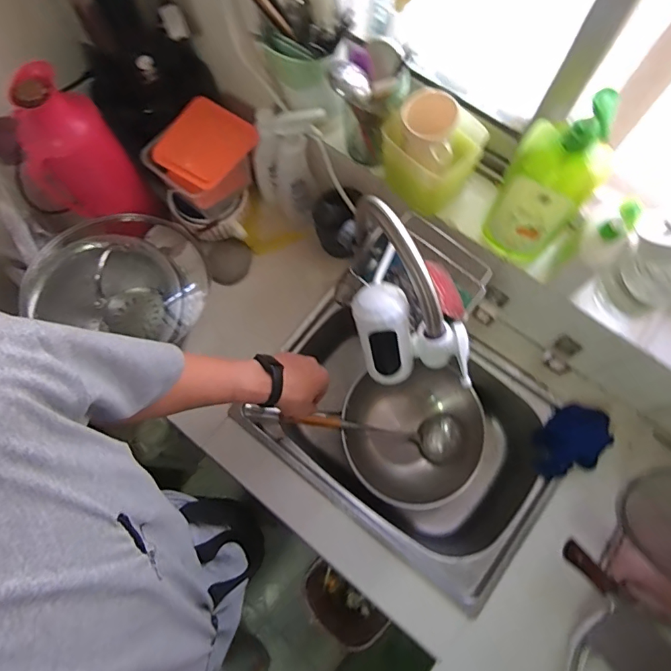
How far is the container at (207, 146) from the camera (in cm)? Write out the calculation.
Opposite edges: (243, 119), (174, 190)
Physical size ≈ 18.2 cm
Size in pixels = √((243 − 174)² + (190 − 119)²) = 99 px
Focal length ≈ 450 px
Distance from the camera = focal length × physical size ÷ size in pixels = 450 × 18.2 ÷ 99 = 82.7 cm
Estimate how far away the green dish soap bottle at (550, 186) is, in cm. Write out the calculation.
Opposite edges: (618, 93), (490, 247)
Physical size ≈ 27.0 cm
Size in pixels = √((618 − 490)² + (247 − 93)²) = 200 px
Distance from the camera = focal length × physical size ÷ size in pixels = 450 × 27.0 ÷ 200 = 60.8 cm
